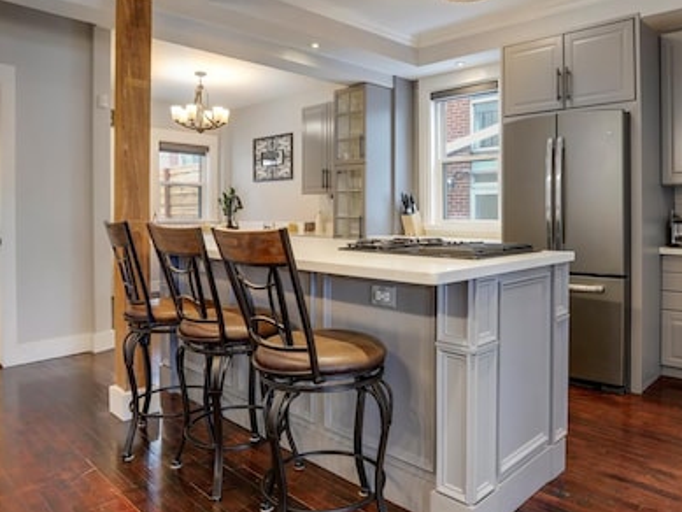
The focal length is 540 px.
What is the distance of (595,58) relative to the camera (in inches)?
135

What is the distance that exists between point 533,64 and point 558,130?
615 mm

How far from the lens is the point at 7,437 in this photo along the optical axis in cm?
291

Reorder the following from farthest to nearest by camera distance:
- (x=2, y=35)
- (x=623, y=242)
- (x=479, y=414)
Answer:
(x=2, y=35) → (x=623, y=242) → (x=479, y=414)

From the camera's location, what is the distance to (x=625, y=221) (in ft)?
10.7

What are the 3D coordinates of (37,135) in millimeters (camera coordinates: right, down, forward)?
(-2267, -919, 4233)

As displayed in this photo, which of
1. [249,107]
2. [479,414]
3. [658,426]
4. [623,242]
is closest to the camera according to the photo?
[479,414]

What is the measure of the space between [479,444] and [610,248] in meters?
2.08

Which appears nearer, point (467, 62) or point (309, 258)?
point (309, 258)

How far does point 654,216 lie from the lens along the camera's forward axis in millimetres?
3454

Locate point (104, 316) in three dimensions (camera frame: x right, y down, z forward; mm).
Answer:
(-1894, 476, 4585)

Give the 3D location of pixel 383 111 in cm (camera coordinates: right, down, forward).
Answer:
(44, -146, 529)

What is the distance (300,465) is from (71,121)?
336cm

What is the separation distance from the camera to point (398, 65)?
16.0 feet

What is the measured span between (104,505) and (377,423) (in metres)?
1.08

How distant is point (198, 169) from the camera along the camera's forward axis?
26.4 feet

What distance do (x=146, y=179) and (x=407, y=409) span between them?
2022mm

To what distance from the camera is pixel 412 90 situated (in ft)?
18.0

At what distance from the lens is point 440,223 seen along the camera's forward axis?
5368mm

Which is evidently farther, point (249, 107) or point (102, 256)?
point (249, 107)

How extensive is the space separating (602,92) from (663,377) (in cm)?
201

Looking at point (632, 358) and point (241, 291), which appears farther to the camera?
point (632, 358)

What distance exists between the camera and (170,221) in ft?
26.0
